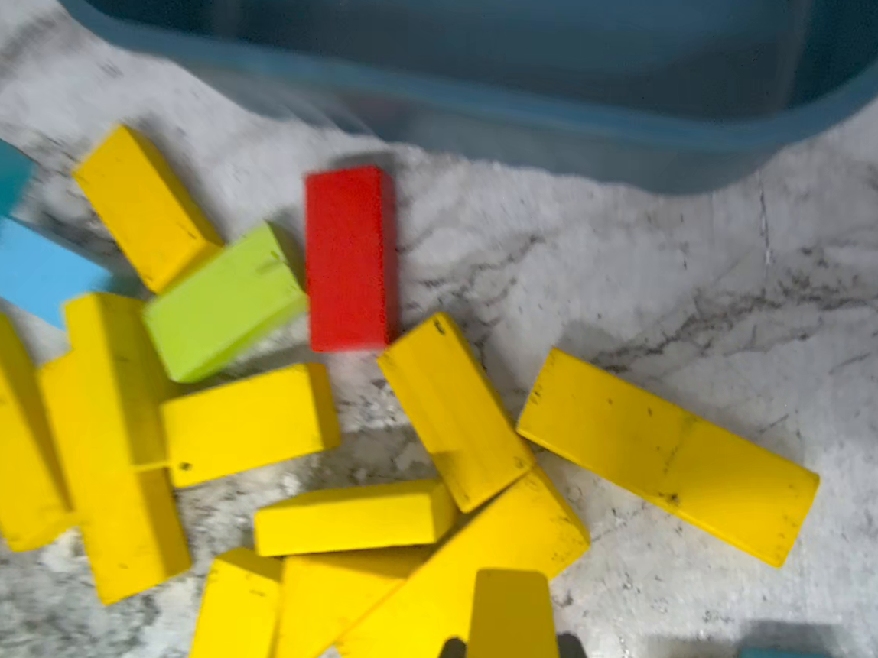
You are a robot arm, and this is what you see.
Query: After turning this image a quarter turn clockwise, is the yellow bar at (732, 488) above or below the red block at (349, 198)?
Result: below
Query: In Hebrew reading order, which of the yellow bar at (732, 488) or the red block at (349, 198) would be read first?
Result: the yellow bar
